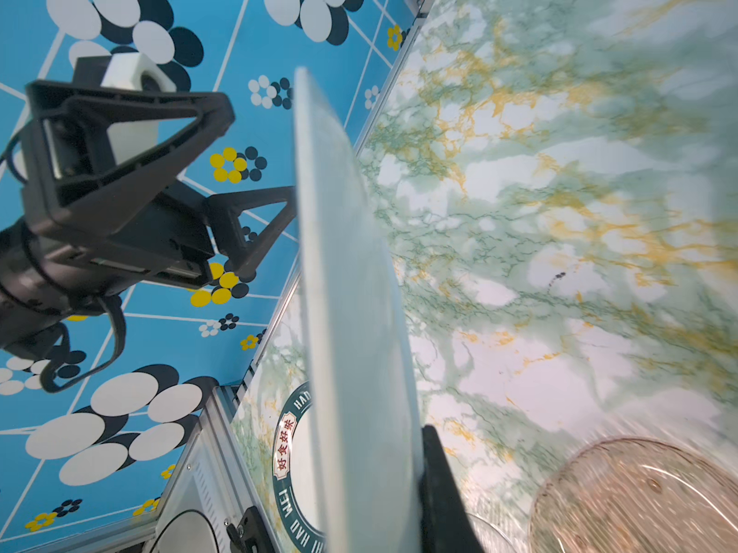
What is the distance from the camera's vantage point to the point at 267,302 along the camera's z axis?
0.592 metres

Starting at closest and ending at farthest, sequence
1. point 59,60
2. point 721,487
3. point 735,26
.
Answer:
point 721,487 → point 735,26 → point 59,60

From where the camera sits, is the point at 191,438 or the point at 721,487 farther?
the point at 191,438

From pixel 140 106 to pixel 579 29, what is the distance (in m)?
0.367

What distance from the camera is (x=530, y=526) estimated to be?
0.240 meters

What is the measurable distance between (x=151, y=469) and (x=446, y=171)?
2.327 feet

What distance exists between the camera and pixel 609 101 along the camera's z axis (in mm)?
251

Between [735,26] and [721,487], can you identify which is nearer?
[721,487]

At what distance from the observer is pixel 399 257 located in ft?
1.227

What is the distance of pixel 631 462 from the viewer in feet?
0.673

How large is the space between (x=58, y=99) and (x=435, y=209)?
0.971 feet

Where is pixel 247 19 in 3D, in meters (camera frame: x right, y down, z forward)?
(-0.144, -0.291, 0.380)

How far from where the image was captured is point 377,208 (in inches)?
16.33

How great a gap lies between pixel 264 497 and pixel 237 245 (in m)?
0.379

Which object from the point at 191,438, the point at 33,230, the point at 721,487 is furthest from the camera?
the point at 191,438

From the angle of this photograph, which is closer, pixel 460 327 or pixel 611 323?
pixel 611 323

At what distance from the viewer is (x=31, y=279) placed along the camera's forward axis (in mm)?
183

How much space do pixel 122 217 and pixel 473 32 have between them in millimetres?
409

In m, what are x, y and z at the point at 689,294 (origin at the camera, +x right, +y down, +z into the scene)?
(0.226, 0.012, 0.198)

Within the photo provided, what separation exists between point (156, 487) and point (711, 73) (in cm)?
94.7

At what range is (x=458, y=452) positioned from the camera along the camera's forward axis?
28.8cm

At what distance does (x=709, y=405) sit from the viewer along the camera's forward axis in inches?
7.23

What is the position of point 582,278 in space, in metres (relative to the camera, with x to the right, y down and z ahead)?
(0.179, 0.001, 0.243)
